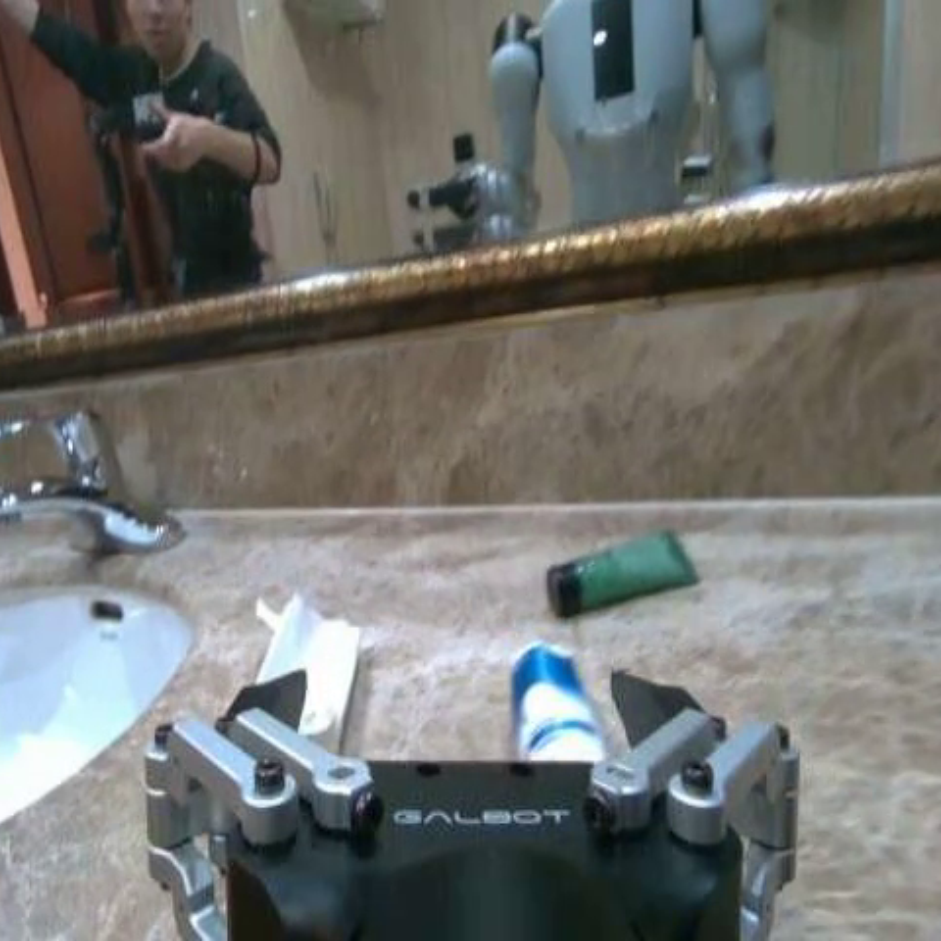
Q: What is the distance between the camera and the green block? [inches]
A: 16.6 in
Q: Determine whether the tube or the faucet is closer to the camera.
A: the tube
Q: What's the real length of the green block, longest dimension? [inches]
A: 3.9 in
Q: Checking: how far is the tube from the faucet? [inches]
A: 20.7 in
